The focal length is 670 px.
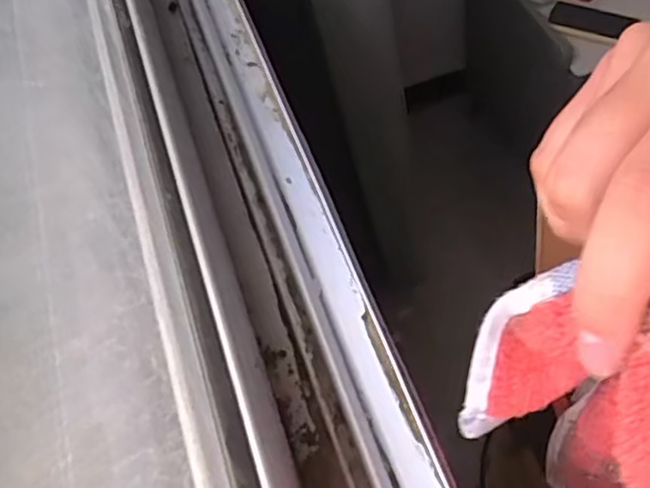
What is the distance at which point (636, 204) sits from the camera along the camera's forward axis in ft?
0.388

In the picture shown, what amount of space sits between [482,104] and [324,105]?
2.209ft

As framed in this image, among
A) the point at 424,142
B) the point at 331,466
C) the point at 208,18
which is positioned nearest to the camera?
the point at 331,466

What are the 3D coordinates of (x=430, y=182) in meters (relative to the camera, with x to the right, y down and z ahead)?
(0.205, -0.117, 1.242)

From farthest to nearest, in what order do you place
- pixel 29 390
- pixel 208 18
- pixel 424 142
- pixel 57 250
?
pixel 424 142 > pixel 208 18 > pixel 57 250 > pixel 29 390

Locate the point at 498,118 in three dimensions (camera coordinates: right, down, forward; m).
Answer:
(0.423, -0.303, 1.546)

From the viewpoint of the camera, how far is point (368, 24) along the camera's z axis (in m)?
0.894

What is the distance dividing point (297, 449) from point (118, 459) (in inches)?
2.56

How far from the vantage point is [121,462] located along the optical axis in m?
0.268

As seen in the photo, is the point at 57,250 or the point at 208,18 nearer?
the point at 57,250

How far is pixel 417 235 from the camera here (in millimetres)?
1254

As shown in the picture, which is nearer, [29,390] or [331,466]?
[331,466]

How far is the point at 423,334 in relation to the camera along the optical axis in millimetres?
1335

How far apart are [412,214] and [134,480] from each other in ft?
3.312

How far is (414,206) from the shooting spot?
1234mm

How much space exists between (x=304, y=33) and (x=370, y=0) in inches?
4.05

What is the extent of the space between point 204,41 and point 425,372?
3.506 feet

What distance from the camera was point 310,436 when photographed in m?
0.254

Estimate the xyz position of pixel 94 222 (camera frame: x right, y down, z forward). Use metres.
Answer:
(-0.097, -0.010, 0.332)

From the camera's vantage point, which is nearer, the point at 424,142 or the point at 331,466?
the point at 331,466

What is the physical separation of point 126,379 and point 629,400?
0.212m

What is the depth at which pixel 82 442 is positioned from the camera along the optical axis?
0.276m

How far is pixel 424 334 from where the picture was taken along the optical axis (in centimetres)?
133.5
